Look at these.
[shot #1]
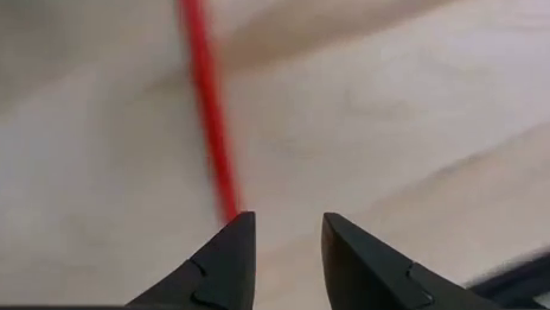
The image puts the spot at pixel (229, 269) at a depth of 7.0 cm.
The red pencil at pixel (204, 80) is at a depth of 12.6 cm.
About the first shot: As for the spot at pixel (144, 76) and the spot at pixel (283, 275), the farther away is the spot at pixel (283, 275).
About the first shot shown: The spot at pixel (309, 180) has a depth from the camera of 13.9 cm.
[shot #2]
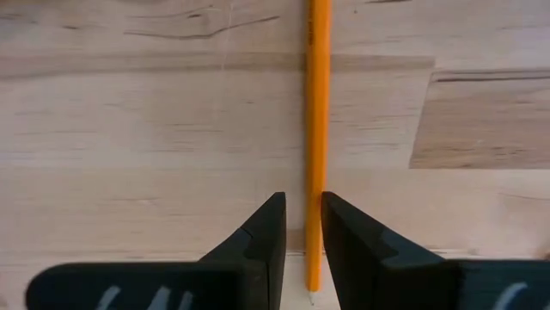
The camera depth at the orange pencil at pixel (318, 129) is 10.3 cm.
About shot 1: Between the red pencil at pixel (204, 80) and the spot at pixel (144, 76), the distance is 2.0 cm.
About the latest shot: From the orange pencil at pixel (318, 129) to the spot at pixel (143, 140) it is 6.6 cm.
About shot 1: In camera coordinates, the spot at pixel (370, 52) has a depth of 12.8 cm.
